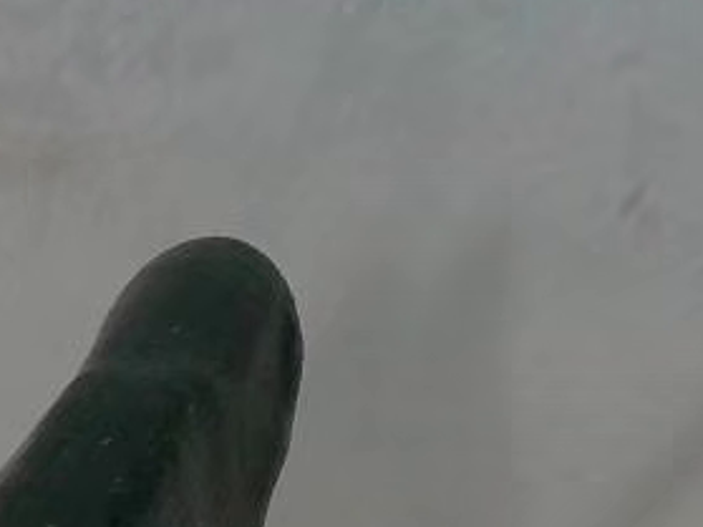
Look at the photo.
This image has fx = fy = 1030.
**Question:** How much distance separates the camera from the spot at pixel (447, 177)?
**Answer:** The camera is 9.4 inches from the spot at pixel (447, 177).

**Question:** Which of these is closer to the viewer: the spot at pixel (643, 505) or the spot at pixel (419, 245)?
**Answer:** I'd say the spot at pixel (419, 245).

**Question:** what is distance between the spot at pixel (447, 177) and the spot at pixel (500, 505)
**Answer:** approx 4.3 inches

**Question:** The spot at pixel (422, 243) and the spot at pixel (500, 505): which is further from the camera?
**Answer:** My answer is the spot at pixel (500, 505).

**Question:** How far off is the spot at pixel (643, 505) from the spot at pixel (268, 394)?
**Answer:** My estimate is 9.0 inches.

**Question:** Guess how far the spot at pixel (268, 394) is from the lens.
**Answer:** It's roughly 3.7 inches from the lens.

**Question:** What is the distance between the camera and the spot at pixel (112, 213)?
**Answer:** Its depth is about 9.8 inches.

**Question:** What's the straight distance from the spot at pixel (112, 213) over to the spot at pixel (422, 243)?
**Answer:** Roughly 2.8 inches in a straight line.

